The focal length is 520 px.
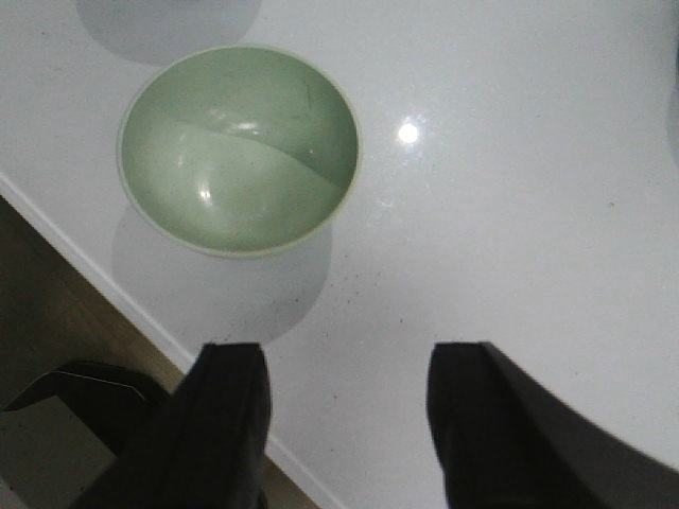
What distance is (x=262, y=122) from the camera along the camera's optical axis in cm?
34.0

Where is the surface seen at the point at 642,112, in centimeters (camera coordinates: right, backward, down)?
(22.7, -39.1, -9.6)

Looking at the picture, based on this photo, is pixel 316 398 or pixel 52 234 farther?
pixel 52 234

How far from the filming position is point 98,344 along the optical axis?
1073 mm

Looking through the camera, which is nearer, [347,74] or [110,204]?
[110,204]

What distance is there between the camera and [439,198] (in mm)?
356

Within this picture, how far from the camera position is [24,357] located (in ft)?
3.458

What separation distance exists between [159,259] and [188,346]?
58 millimetres

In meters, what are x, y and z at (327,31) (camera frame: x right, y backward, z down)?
(-0.007, -0.395, -0.159)

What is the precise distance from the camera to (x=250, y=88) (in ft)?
1.054

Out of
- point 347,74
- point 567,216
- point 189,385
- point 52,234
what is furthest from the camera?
point 347,74

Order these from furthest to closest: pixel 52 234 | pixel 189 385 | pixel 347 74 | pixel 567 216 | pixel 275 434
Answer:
pixel 347 74 → pixel 567 216 → pixel 52 234 → pixel 275 434 → pixel 189 385

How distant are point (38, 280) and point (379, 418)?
1029 millimetres

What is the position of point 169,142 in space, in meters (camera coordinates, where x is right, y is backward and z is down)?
(-0.100, -0.316, -0.060)

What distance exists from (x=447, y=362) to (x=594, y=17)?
0.417m

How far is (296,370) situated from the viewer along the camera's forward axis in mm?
313

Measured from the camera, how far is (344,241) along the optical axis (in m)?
0.340

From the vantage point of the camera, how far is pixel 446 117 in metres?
0.378

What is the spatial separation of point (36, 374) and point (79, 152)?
2.876 ft

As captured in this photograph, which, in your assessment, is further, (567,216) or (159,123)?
(567,216)

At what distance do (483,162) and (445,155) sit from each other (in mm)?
27

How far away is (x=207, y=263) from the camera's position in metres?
0.329

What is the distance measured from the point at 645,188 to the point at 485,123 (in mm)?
120
